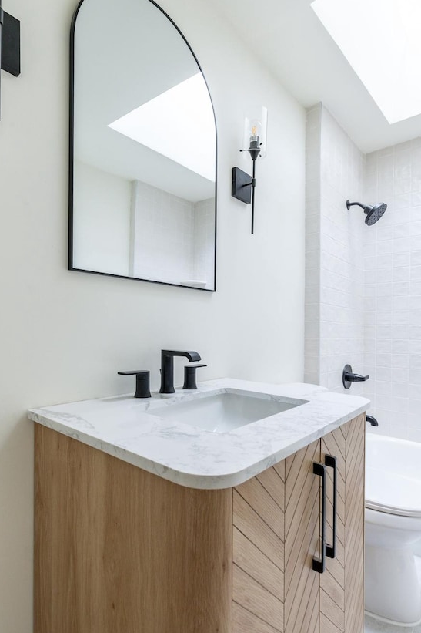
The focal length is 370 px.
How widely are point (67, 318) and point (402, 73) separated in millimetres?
2494

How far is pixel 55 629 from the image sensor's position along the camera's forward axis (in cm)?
83

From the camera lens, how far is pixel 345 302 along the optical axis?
252 cm

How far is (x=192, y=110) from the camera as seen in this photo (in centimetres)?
138

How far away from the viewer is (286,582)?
0.74 m

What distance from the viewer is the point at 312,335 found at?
7.02ft

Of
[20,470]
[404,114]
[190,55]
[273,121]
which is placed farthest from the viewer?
[404,114]

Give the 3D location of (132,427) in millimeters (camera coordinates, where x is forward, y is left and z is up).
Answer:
(781, 168, -240)

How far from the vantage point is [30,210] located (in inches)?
36.7

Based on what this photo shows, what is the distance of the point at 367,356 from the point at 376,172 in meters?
1.40

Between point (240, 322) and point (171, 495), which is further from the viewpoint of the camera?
point (240, 322)

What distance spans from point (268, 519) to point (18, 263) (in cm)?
81

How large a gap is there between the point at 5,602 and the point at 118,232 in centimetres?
101

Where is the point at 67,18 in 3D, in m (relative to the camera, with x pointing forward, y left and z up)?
(1.01, 0.39, 0.81)

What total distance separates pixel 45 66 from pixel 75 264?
51 centimetres

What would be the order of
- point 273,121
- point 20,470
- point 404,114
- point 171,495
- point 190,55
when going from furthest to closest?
point 404,114
point 273,121
point 190,55
point 20,470
point 171,495

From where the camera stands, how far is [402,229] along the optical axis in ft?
8.87

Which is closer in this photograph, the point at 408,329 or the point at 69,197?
the point at 69,197

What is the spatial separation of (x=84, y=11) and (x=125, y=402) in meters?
1.10

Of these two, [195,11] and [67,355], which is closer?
[67,355]

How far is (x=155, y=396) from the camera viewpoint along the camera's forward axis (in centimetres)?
113

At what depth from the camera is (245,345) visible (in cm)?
167

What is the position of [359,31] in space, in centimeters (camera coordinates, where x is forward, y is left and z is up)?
(186, -73, 139)
